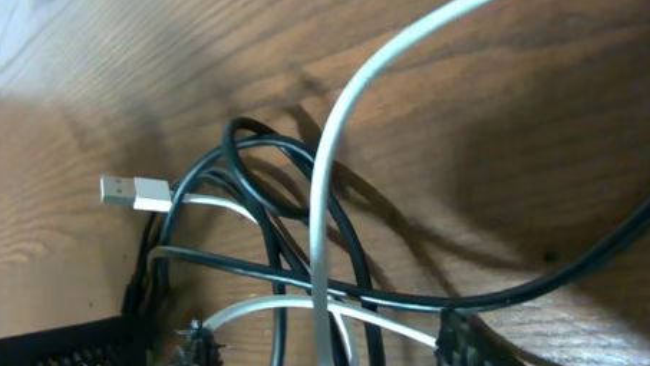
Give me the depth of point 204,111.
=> 23.8 centimetres.
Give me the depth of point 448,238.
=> 14.3 centimetres.
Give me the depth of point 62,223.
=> 37.9 centimetres.
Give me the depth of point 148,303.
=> 25.6 centimetres.
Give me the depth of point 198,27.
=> 24.4 centimetres.
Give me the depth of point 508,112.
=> 13.2 centimetres.
